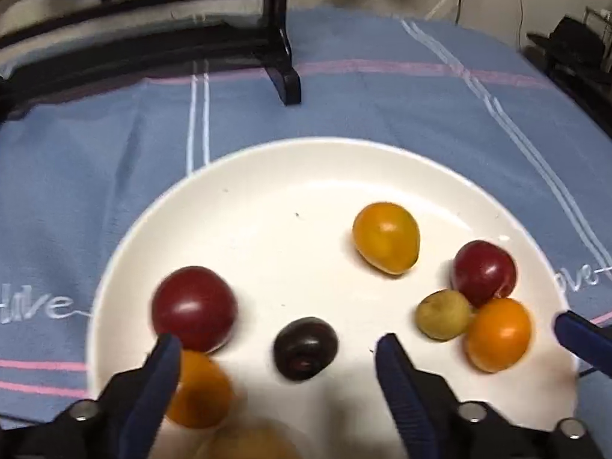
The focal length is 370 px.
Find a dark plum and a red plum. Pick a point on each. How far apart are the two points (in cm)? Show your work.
Dark plum: pixel (305, 349), depth ≈ 16.0 cm
Red plum: pixel (193, 308), depth ≈ 15.6 cm
Offset across the image ≈ 5.2 cm
Depth offset = 16.0 - 15.6 = 0.4 cm
Straight-line distance = √(offset across the image² + depth offset²) = √(5.2² + 0.4²) = 5.2 cm
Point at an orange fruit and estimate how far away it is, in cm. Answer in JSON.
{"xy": [196, 391], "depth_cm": 13.9}
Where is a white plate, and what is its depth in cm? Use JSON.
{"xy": [276, 150], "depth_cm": 23.5}
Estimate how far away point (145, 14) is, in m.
0.816
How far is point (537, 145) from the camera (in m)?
0.300
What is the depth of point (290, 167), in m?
0.238
